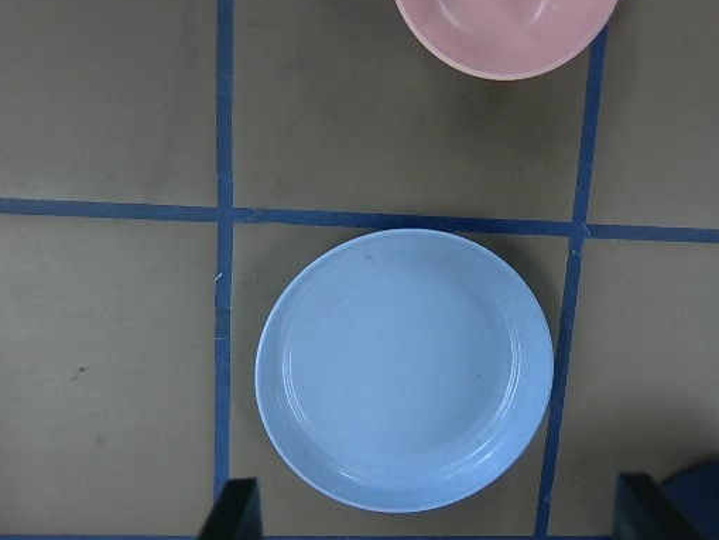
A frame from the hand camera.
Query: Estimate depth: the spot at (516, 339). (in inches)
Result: About 17.9 inches.
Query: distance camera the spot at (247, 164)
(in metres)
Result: About 0.430 metres.
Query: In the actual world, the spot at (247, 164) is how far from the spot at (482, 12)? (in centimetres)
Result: About 17.7 centimetres.
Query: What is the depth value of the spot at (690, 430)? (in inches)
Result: About 19.0 inches.
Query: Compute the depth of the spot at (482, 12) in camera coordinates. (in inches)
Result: About 16.0 inches.
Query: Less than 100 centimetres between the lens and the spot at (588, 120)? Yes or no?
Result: Yes.
